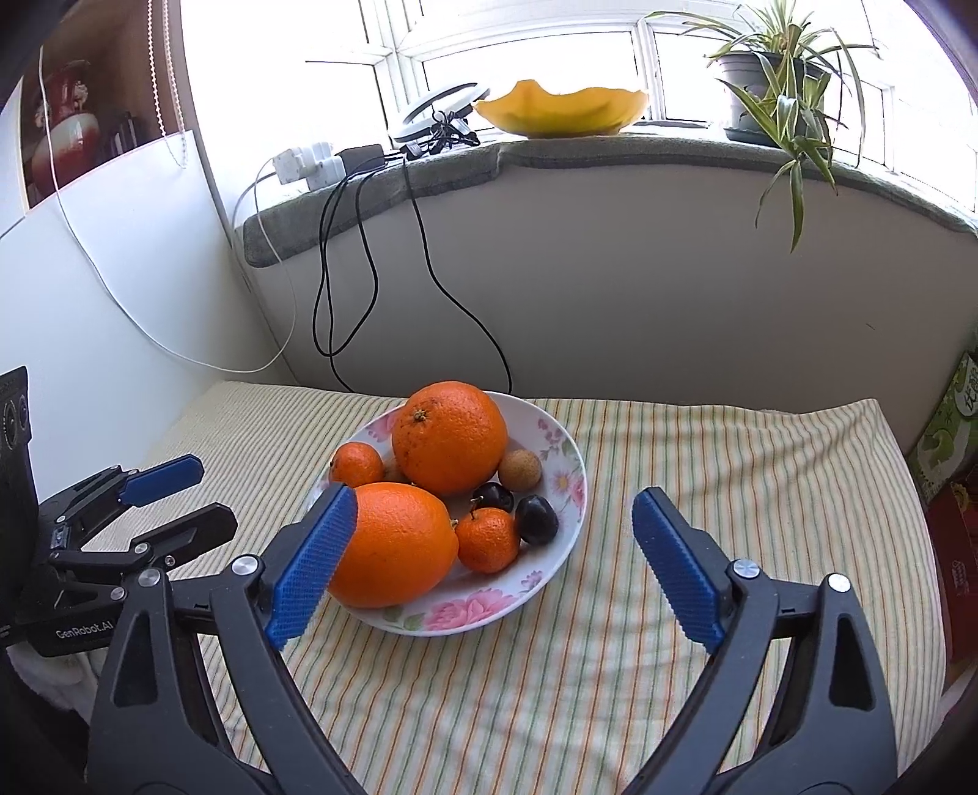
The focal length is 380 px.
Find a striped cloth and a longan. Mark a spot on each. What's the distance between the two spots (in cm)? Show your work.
Striped cloth: at (703, 441), depth ≈ 23.6 cm
Longan: at (520, 469), depth ≈ 21.8 cm
Gap in the image plane ≈ 13.4 cm
Depth gap = 23.6 - 21.8 = 1.8 cm
Total distance = √(gap in the image plane² + depth gap²) = √(13.4² + 1.8²) = 13.5 cm
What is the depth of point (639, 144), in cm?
27.5
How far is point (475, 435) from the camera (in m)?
0.213
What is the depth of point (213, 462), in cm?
32.0
